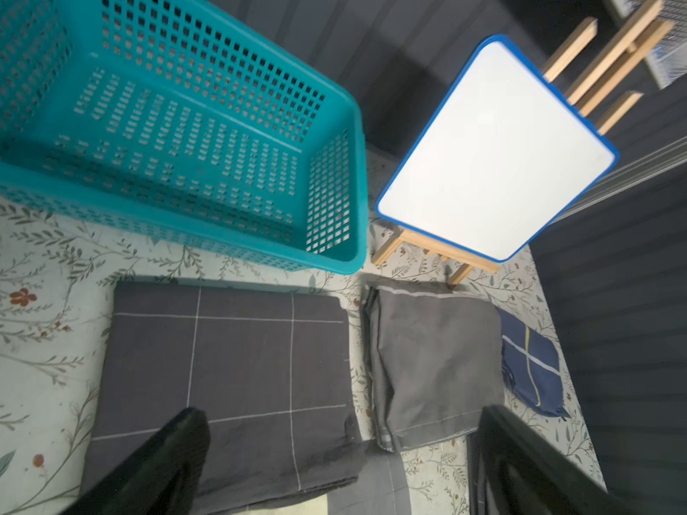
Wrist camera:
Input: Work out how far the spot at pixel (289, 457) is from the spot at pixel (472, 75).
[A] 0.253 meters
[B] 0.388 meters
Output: B
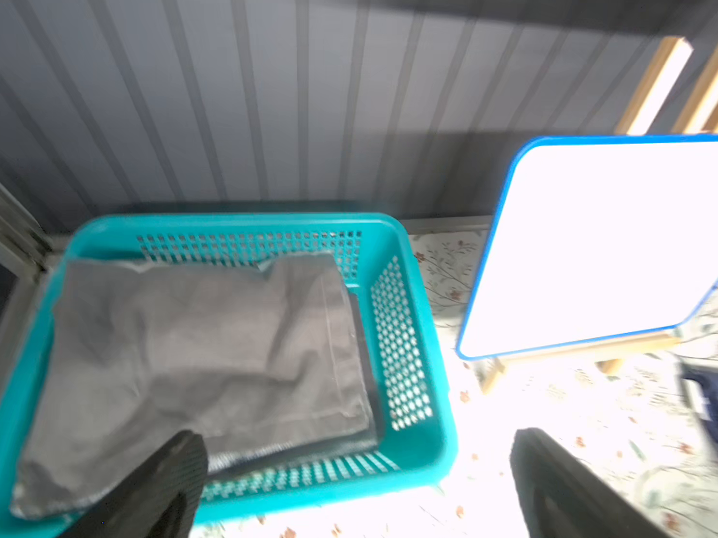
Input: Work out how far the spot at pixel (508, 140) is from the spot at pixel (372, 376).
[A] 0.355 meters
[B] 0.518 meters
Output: A
